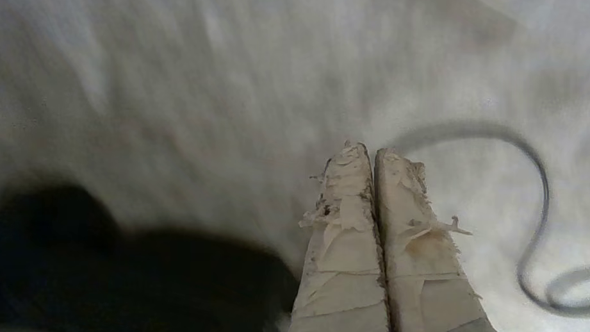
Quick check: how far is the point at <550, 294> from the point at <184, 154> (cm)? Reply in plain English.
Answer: Around 59.8 cm.
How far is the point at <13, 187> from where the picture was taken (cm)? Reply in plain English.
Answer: I'd say 51.4 cm.
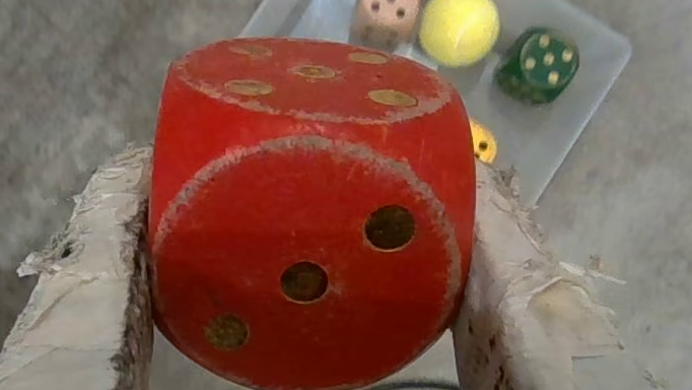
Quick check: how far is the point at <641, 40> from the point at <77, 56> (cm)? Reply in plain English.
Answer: Around 50.2 cm.
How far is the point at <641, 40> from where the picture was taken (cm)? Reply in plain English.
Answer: I'd say 62.6 cm.
